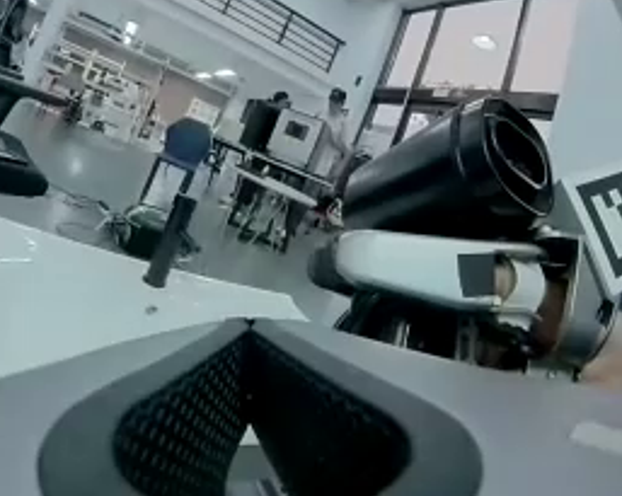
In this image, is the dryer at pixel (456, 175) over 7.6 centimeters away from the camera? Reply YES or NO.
YES

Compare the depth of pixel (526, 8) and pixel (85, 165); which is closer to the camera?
pixel (85, 165)

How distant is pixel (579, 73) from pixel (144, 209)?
around 431 centimeters

